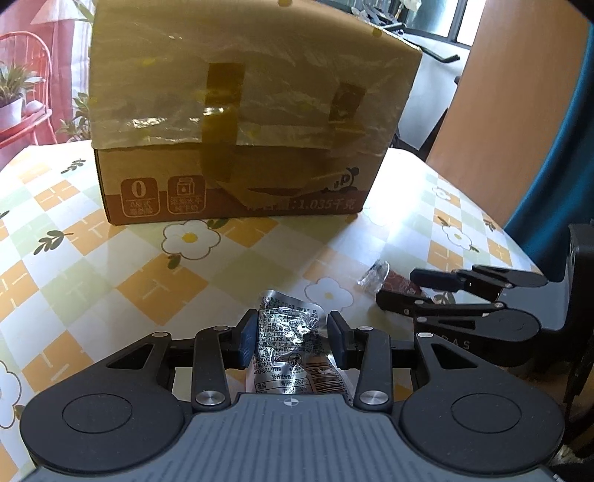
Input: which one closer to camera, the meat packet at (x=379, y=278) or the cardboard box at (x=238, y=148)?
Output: the cardboard box
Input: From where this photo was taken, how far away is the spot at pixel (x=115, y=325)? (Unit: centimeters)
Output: 14.7cm
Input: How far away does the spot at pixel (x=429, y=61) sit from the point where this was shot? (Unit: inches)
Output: 39.5in
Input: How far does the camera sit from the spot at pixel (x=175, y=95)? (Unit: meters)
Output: 0.151m
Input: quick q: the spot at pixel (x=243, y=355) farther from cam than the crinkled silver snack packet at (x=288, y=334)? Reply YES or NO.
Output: NO
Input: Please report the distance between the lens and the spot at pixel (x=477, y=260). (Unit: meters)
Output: 0.295m
